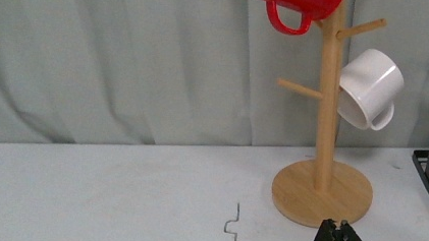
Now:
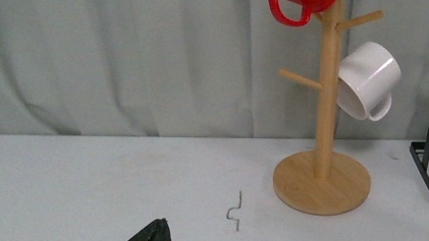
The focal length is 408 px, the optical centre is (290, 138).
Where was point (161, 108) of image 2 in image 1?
[157, 116]
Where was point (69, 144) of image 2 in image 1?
[63, 153]
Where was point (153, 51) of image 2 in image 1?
[148, 58]
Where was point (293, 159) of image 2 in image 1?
[293, 168]
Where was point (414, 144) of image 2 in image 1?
[417, 153]
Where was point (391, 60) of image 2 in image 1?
[394, 68]
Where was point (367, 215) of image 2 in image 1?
[369, 227]
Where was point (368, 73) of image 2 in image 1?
[370, 82]
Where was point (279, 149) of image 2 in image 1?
[279, 158]
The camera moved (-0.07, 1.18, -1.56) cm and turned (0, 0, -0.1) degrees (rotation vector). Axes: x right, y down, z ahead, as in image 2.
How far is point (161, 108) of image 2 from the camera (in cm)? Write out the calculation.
Same point in image 1: (157, 116)
Lens distortion: small
Corrected for the turn = (157, 116) rotated by (0, 0, 0.1) degrees = (157, 116)
Disparity in y = 116 - 108 = 8 px, too small to triangulate
Depth ≈ 58.7 cm
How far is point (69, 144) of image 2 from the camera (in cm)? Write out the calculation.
Same point in image 1: (63, 153)
Lens distortion: small
Corrected for the turn = (63, 153) rotated by (0, 0, 0.1) degrees = (63, 153)
Disparity in y = 153 - 144 = 9 px, too small to triangulate
Depth ≈ 60.8 cm
